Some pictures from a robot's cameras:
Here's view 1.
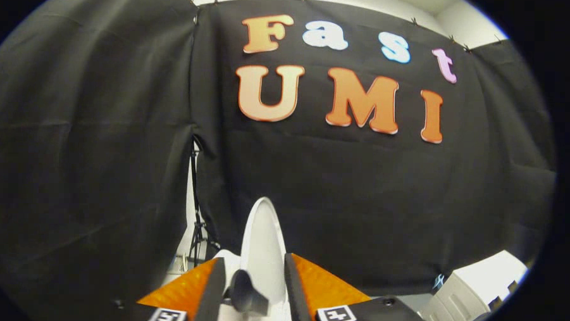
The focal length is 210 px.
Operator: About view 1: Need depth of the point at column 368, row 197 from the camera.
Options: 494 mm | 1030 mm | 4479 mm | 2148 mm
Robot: 1030 mm
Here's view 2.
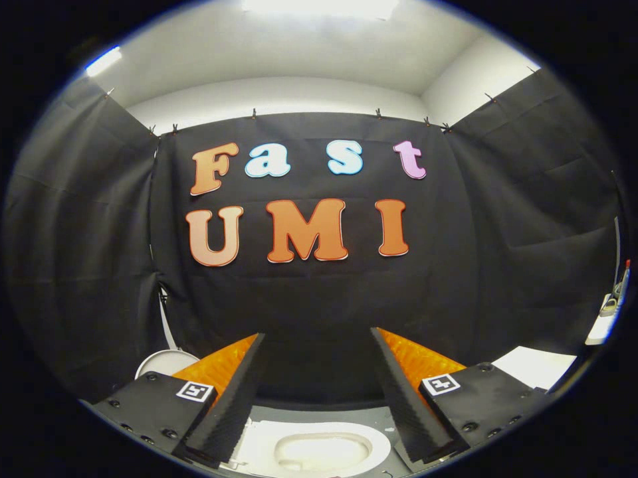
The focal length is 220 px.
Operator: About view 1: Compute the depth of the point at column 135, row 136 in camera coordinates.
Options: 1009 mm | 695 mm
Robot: 695 mm
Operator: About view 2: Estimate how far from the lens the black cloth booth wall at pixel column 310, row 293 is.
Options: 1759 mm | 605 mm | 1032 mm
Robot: 1032 mm
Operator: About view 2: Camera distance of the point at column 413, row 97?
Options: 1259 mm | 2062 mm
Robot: 2062 mm
